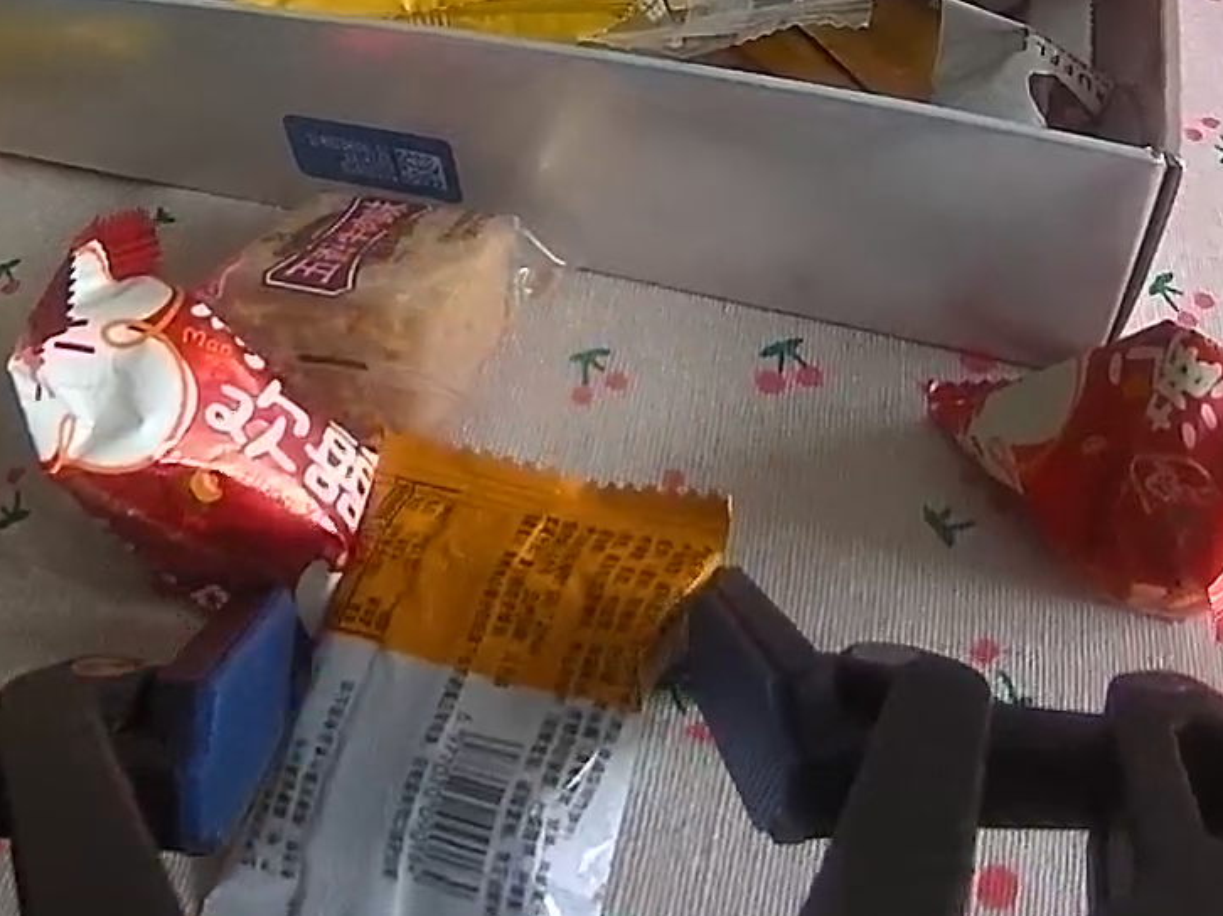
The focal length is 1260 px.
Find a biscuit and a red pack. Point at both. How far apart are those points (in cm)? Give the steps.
Biscuit: pixel (381, 285), depth ~ 17.6 cm
Red pack: pixel (199, 431), depth ~ 15.0 cm
Gap across the image ~ 2.7 cm
Depth gap = 17.6 - 15.0 = 2.6 cm
Total distance = sqrt(gap across the image**2 + depth gap**2) = sqrt(2.7**2 + 2.6**2) = 3.7 cm
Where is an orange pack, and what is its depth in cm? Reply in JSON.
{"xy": [482, 659], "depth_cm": 12.2}
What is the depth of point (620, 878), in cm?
14.4
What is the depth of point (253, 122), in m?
0.22
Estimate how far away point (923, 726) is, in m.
0.09
